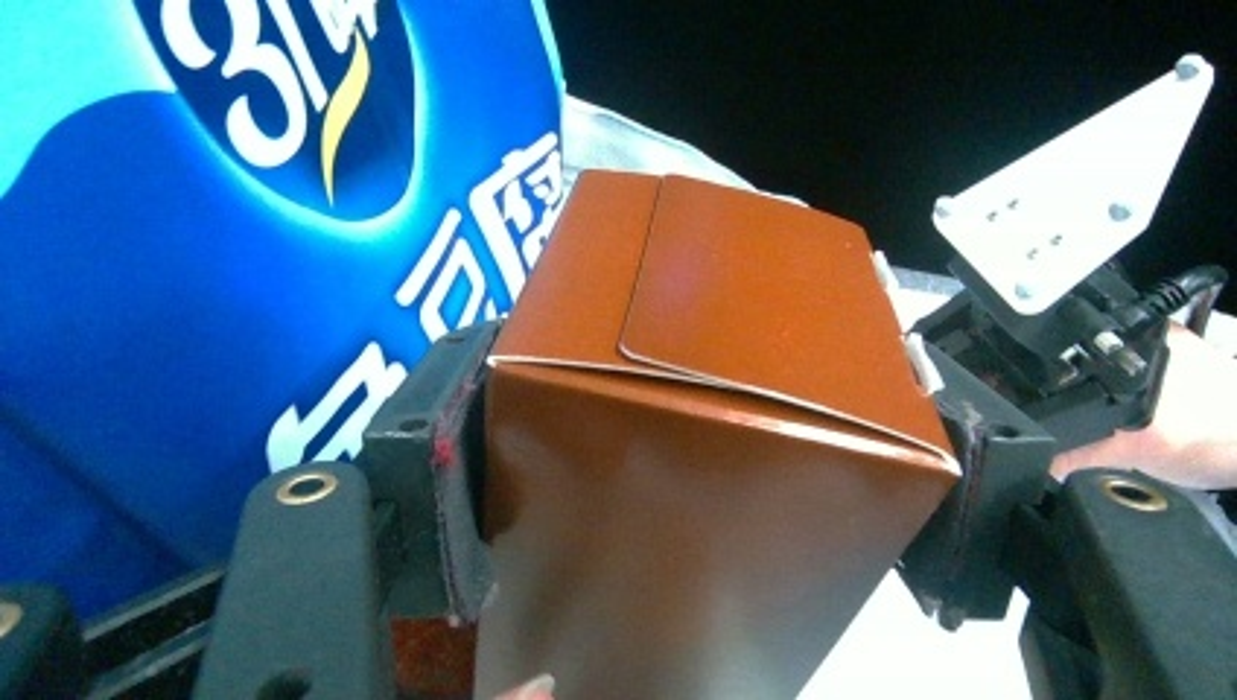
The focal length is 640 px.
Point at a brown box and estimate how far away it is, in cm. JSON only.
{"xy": [724, 473], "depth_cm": 7.2}
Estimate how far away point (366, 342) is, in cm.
11.2
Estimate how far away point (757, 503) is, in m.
0.074
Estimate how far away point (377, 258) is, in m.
0.116
